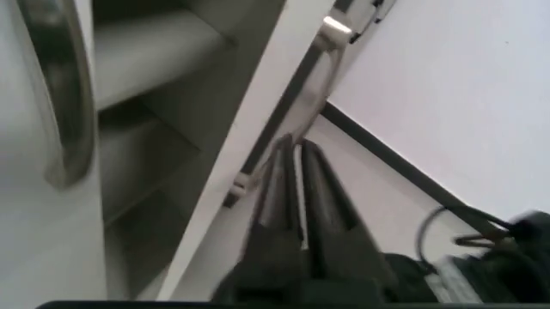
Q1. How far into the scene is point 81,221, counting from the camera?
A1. 17.7 cm.

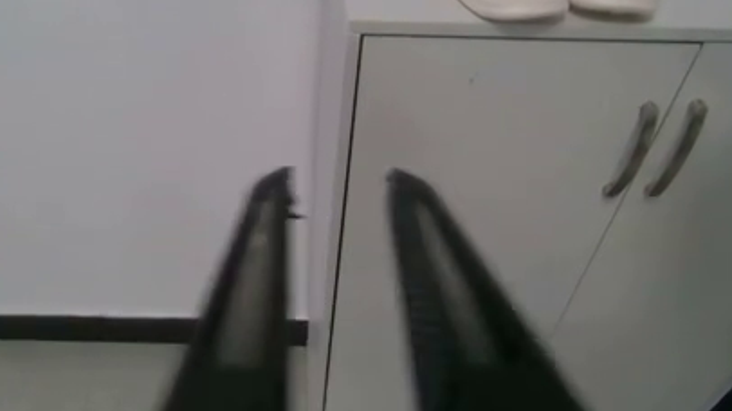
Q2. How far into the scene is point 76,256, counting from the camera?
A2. 96.5 cm.

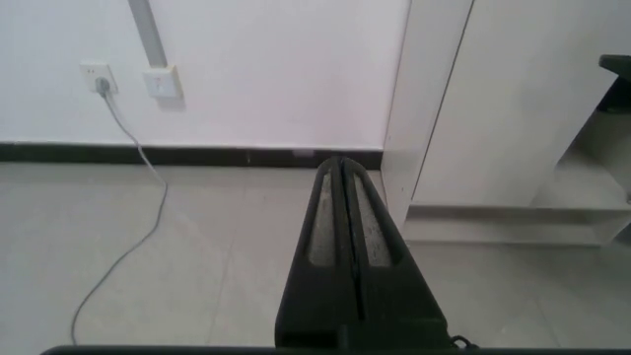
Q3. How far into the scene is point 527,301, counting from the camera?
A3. 73.1 cm.

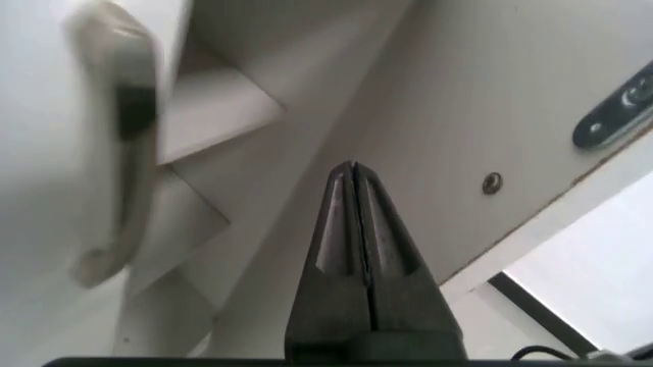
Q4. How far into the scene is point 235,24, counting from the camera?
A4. 31.9 cm.

